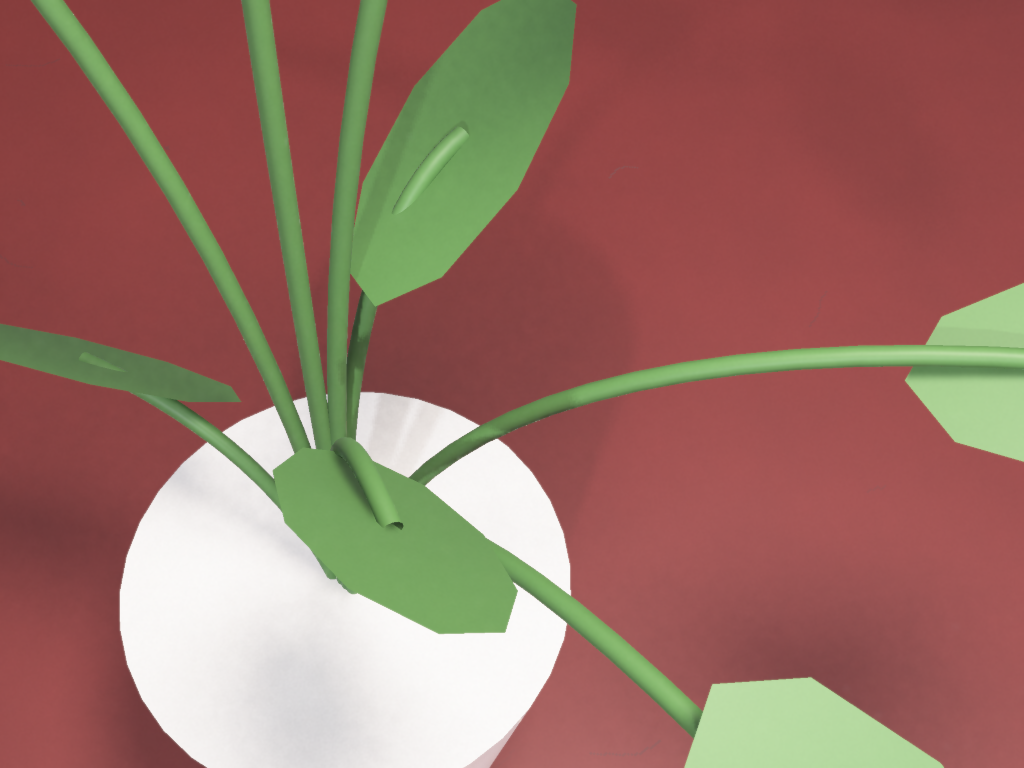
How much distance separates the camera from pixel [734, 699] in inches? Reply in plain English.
The camera is 7.4 inches from pixel [734, 699].
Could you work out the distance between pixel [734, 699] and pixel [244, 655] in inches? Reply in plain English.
7.1 inches or so.
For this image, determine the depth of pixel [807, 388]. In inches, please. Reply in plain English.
Maybe 20.2 inches.
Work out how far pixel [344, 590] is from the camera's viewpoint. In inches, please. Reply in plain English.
That's 13.7 inches.
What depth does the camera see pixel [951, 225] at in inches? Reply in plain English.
It's 22.1 inches away.
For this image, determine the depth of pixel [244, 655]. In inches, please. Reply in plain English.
13.3 inches.
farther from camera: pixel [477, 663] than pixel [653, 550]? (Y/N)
N
